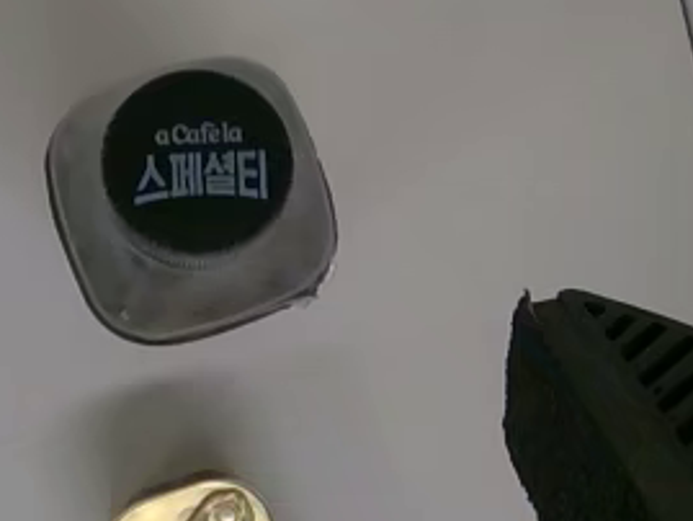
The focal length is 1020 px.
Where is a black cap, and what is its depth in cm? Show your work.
Location: (197, 145)
Endpoints: (130, 96), (263, 229)
Size in the image = sqrt((263 - 130)**2 + (229 - 96)**2) = 188 px
Real size ~ 3.8 cm
Depth = focal length * real size / size in the image = 1020 * 3.8 / 188 = 20.6 cm
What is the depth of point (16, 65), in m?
0.368
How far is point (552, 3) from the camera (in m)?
0.385
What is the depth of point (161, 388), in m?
0.361
